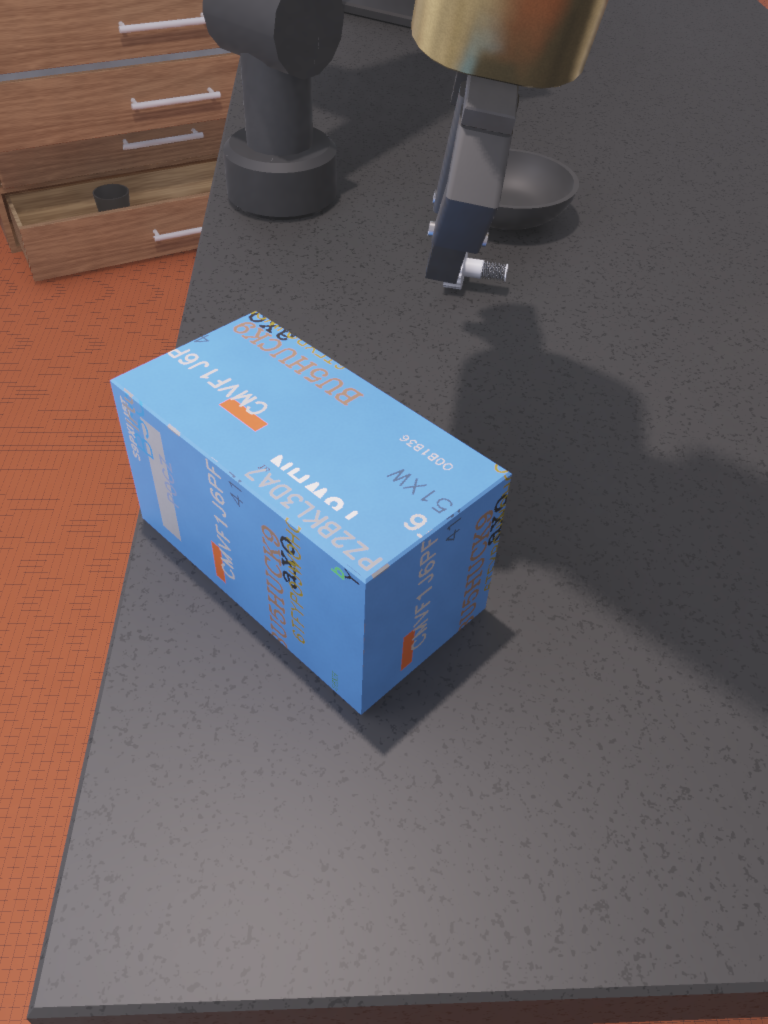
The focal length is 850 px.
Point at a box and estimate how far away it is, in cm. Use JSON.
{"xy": [313, 500], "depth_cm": 25.4}
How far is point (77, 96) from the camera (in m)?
1.52
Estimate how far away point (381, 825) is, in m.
0.26
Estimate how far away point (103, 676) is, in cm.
29.1
